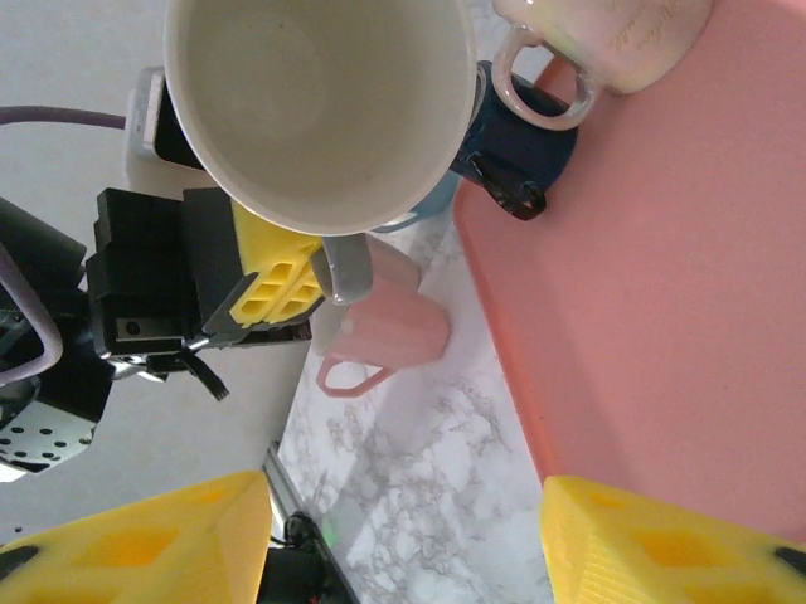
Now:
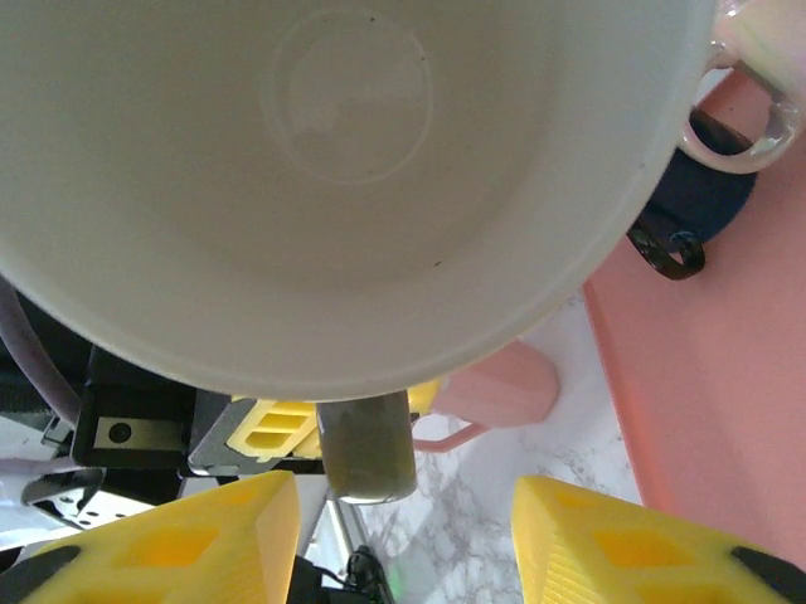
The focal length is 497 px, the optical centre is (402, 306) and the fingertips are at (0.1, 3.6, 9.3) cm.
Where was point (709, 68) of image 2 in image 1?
[523, 45]
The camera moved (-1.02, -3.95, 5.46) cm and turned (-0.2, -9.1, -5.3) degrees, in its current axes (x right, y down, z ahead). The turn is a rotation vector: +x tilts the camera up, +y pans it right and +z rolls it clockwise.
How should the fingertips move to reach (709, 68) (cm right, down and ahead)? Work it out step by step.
Match in image 1: (523, 45)
Lens distortion: small
Without the rotation = (523, 45) rotated by (0.2, 9.1, 5.3) degrees = (637, 44)
Parallax in x = 637 - 709 = -72 px
Pixels from centre = 637 - 402 = 235 px
Depth = (focal length × move right - pixels from centre × move ahead) / parallax = (497 × (-1.02) - 235 × 5.46) / (-72) = (-506.94 - 1283.1) / (-72) = -1790.04 / (-72) = 24.9 cm
Right of the camera ≈ 15.6 cm
Down from the camera ≈ -12.1 cm
Offset = (right, down, depth) - fingertips = (15.6, -12.1, 24.9) - (0.1, 3.6, 9.3) = (15.5, -15.7, 15.6) cm
Between the fingers? no
